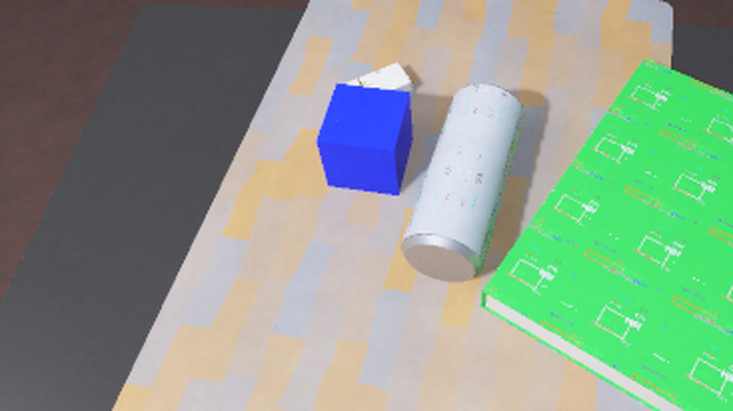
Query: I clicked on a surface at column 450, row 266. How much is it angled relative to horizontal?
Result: 90°.
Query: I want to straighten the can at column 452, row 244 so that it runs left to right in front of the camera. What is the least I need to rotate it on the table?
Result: 71°.
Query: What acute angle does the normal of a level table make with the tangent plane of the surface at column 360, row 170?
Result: 0°.
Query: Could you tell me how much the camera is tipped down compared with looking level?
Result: 56°.
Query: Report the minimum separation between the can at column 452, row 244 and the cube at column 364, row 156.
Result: 2 cm.
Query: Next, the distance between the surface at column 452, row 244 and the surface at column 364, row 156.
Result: 9 cm.
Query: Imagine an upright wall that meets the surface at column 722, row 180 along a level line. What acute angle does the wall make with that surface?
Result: 90°.
